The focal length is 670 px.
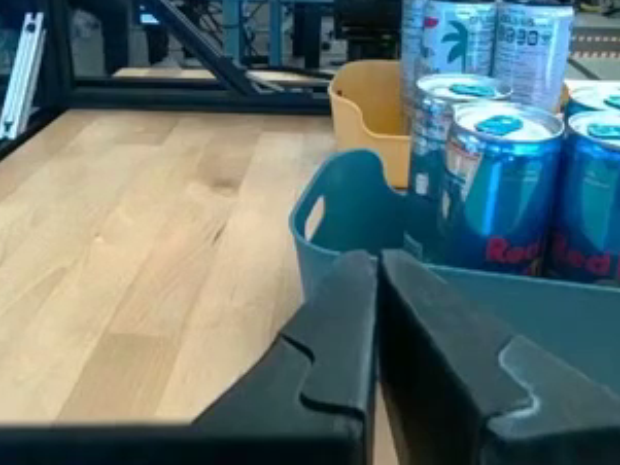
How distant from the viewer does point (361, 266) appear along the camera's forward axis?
0.326 feet

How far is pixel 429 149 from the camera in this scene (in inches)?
13.37

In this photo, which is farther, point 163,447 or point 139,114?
point 139,114

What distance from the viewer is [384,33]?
695 millimetres

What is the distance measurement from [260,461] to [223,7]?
2328mm

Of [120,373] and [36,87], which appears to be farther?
[36,87]

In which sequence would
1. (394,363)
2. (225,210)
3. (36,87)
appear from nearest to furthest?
(394,363), (225,210), (36,87)

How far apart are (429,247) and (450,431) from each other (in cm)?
28.5

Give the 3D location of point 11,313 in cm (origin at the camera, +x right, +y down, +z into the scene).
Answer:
(-18.1, 4.9, 41.0)

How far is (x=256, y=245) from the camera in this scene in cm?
48.6

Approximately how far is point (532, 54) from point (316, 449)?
51.2 cm

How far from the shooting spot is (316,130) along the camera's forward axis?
70.8 centimetres

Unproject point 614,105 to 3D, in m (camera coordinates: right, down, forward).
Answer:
(0.149, -0.062, 0.321)

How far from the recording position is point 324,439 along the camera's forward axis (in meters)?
0.037

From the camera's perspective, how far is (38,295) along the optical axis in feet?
1.404

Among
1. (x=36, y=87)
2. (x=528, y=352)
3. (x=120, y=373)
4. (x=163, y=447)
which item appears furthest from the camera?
(x=36, y=87)

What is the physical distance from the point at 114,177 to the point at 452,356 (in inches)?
21.92

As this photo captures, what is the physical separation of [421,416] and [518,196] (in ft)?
0.728

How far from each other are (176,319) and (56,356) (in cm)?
6.9

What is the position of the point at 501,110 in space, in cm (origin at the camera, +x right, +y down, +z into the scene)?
(9.0, -5.8, 31.0)

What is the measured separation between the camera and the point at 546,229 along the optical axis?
303mm

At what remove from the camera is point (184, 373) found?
363mm
